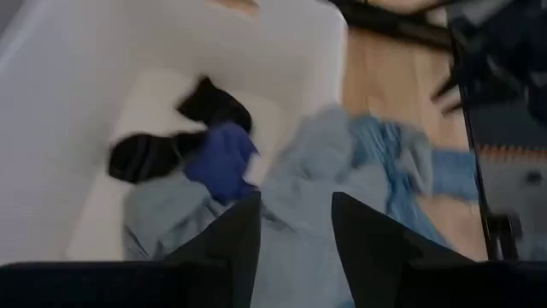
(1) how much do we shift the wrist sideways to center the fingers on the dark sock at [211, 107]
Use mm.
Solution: left 122 millimeters
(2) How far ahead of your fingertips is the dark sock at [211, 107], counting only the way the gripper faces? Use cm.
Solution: 37.9 centimeters
